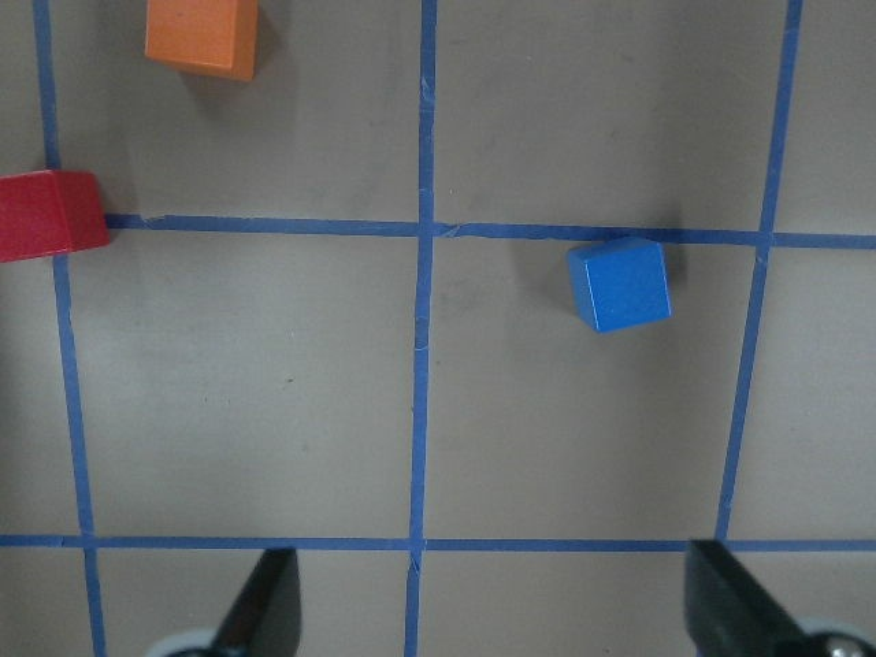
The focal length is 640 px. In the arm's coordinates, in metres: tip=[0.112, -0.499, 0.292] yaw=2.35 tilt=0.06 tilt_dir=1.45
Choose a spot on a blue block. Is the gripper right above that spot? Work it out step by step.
Blue block: pixel (619, 274)
Going straight down, the gripper lands at: (442, 344)
Gap right in the picture ≈ 0.109 m
Gap up in the picture ≈ 0.050 m
Picture right, in the arm's axes = (cos(yaw), sin(yaw)) = (cos(2.35), sin(2.35)) = (-0.703, 0.711)
Picture up, in the arm's axes = (-sin(yaw), cos(yaw)) = (-0.711, -0.703)
Move = gap right × picture right + gap up × picture up = 0.109 × (-0.703, 0.711) + 0.050 × (-0.711, -0.703) = (-0.112, 0.042) m
New position = tip + move = (0.112, -0.499) + (-0.112, 0.042) = (0.000, -0.457) m
Distance to move = √((-0.112)² + 0.042²) = 0.120 m
Lined up (within 0.02 m)? 0.120 ≥ 0.02, so no
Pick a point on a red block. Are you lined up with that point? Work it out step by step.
Red block: pixel (49, 208)
Going straight down, the gripper lands at: (442, 344)
Gap right in the picture ≈ -0.230 m
Gap up in the picture ≈ 0.098 m
Picture right, in the arm's axes = (cos(yaw), sin(yaw)) = (cos(2.35), sin(2.35)) = (-0.703, 0.711)
Picture up, in the arm's axes = (-sin(yaw), cos(yaw)) = (-0.711, -0.703)
Move = gap right × picture right + gap up × picture up = -0.230 × (-0.703, 0.711) + 0.098 × (-0.711, -0.703) = (0.092, -0.232) m
New position = tip + move = (0.112, -0.499) + (0.092, -0.232) = (0.204, -0.731) m
Distance to move = √(0.092² + (-0.232)²) = 0.250 m
Lined up (within 0.02 m)? 0.250 ≥ 0.02, so no
